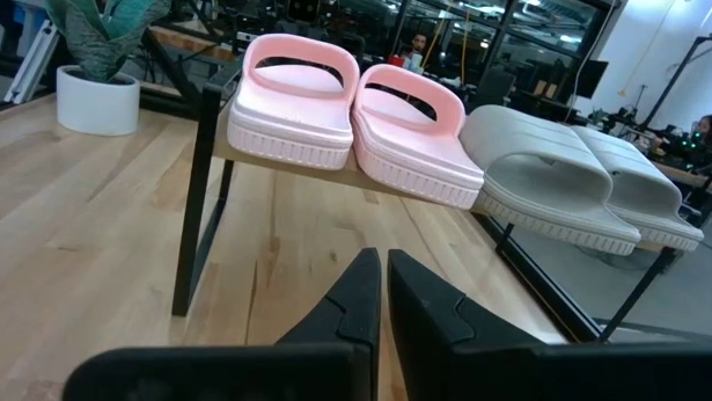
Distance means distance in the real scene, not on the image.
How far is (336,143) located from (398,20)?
4674mm

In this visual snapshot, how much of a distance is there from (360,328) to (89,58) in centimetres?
59.8

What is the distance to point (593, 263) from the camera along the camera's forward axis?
2.830 metres

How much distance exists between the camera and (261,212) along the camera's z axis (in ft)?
1.553

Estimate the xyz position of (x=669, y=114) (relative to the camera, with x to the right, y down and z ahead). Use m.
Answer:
(3.028, -0.832, 3.611)

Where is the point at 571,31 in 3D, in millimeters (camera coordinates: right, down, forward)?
(2533, -1983, 4402)

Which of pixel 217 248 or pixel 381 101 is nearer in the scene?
pixel 381 101

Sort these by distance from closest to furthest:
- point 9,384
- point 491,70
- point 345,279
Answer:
point 345,279 < point 9,384 < point 491,70

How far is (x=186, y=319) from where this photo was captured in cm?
29.3

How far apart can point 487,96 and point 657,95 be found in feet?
5.594

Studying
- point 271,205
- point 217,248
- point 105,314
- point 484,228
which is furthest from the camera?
point 484,228

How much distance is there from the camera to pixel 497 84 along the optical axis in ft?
15.422

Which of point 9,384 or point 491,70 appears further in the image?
point 491,70

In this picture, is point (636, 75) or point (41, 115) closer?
point (41, 115)

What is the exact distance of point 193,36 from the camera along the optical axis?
5.413 ft

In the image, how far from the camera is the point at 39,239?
12.67 inches

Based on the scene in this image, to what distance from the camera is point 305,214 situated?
503 millimetres

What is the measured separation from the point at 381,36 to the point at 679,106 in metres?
3.097

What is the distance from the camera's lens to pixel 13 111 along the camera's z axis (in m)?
0.523

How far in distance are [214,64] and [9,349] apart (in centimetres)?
159.4

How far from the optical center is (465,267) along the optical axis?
1.646 feet

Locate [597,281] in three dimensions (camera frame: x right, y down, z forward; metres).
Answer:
(1.653, 0.550, 2.568)

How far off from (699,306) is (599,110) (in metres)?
2.030
